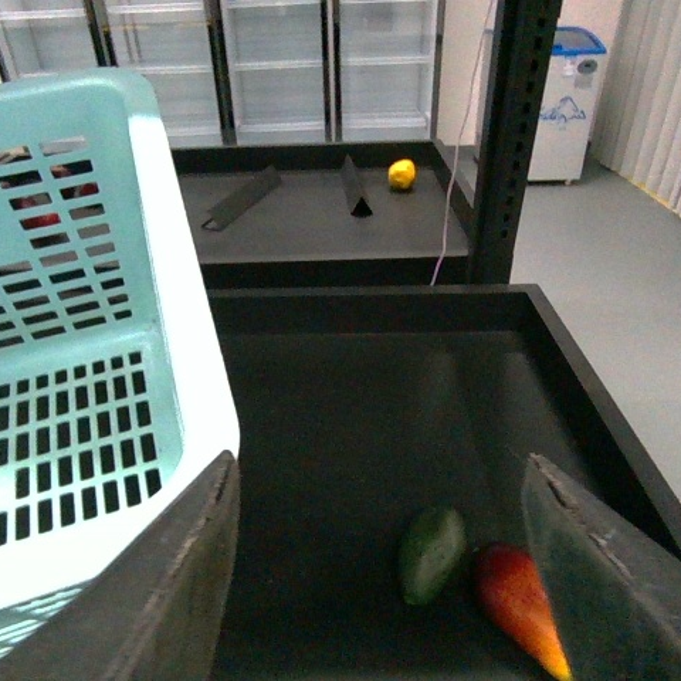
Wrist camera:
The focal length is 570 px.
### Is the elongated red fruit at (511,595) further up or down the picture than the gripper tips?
down

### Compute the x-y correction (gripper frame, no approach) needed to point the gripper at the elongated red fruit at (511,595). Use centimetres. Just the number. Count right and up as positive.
(+13.7, -33.6)

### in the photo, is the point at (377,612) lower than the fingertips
yes

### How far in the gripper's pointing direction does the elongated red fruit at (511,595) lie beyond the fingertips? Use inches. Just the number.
8.7

